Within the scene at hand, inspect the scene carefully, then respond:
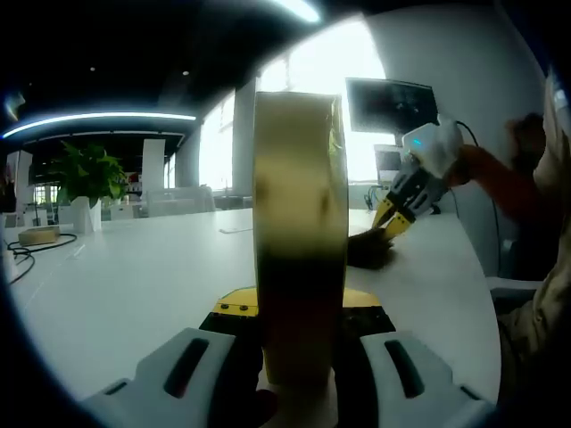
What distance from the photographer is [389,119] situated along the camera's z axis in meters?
0.915

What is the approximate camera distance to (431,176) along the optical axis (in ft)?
0.688

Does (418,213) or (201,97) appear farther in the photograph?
(201,97)

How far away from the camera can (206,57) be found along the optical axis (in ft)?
6.473

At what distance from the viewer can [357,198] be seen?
1.502 metres

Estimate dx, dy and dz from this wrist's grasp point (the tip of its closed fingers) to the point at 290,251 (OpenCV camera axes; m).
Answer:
(0.002, -0.034, -0.053)

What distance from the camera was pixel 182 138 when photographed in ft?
15.443

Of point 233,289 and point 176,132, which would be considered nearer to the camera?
point 233,289

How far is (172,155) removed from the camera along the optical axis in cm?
516.1

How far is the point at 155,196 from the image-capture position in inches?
35.42

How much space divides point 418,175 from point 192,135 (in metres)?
5.392

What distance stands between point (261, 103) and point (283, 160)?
2.6 cm

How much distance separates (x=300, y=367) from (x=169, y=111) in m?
4.806

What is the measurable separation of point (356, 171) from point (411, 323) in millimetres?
1518

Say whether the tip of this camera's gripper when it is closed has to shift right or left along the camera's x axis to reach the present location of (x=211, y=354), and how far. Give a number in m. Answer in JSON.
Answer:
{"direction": "left", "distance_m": 0.026}

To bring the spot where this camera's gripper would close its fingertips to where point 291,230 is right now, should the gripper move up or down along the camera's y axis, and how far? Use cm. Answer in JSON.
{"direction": "up", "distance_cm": 4.2}

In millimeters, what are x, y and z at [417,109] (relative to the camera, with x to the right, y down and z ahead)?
(782, -612, 855)

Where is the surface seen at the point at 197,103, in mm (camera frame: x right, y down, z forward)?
(-2081, -2329, 3381)

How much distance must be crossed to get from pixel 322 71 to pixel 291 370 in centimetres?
230.8

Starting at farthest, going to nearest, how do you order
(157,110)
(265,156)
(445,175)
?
(157,110) → (445,175) → (265,156)

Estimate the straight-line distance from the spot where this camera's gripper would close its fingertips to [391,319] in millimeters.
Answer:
107

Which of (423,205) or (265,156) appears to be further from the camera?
(423,205)

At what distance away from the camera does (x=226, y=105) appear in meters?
3.222

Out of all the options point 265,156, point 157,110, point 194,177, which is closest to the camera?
point 265,156

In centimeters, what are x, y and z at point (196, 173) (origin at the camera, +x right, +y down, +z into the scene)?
(-219.4, -81.5, 397.4)

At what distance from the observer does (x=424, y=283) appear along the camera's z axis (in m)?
0.183

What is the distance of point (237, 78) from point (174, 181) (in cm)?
394.9
